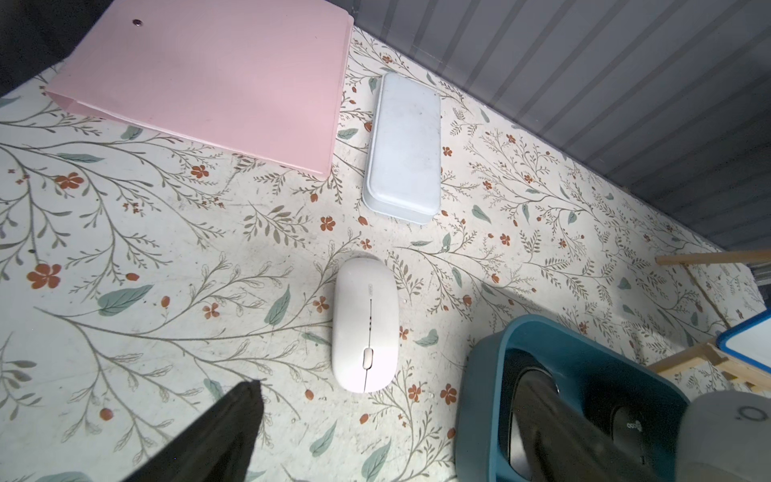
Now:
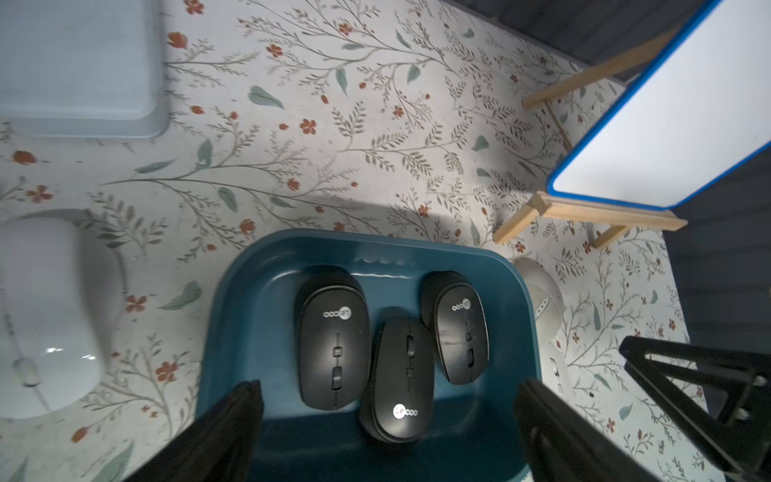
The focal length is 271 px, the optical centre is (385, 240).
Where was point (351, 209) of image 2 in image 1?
[532, 308]
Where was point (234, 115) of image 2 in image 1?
[463, 221]
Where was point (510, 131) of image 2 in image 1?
[647, 280]
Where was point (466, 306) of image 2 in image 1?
[639, 428]
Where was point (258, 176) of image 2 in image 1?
[474, 266]
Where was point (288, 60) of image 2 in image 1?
[494, 192]
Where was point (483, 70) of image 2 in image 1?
[622, 226]
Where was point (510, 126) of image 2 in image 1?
[647, 276]
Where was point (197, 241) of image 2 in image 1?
[438, 300]
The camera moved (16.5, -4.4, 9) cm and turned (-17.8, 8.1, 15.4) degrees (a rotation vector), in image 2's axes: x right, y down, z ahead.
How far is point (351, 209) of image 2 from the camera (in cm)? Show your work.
Match in image 1: (532, 308)
Lens distortion: small
Without the rotation = (532, 308) rotated by (17.8, -8.1, -15.4) degrees = (486, 188)
Disparity in x = 486 - 351 = 135 px
Pixels from centre = 486 - 385 = 101 px
Depth = (focal length · move right - pixels from centre · move ahead) / disparity = (271 · 16.5 - 101 · 9) / 135 = (4471.5 - 909) / 135 = 3562.5 / 135 = 26.4 cm
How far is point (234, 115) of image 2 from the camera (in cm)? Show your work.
Match in image 1: (463, 221)
Lens distortion: small
Without the rotation = (463, 221) rotated by (17.8, -8.1, -15.4) degrees = (408, 118)
Disparity in x = 408 - 234 = 174 px
Pixels from centre = 408 - 385 = 23 px
Depth = (focal length · move right - pixels from centre · move ahead) / disparity = (271 · 16.5 - 23 · 9) / 174 = (4471.5 - 207) / 174 = 4264.5 / 174 = 24.5 cm
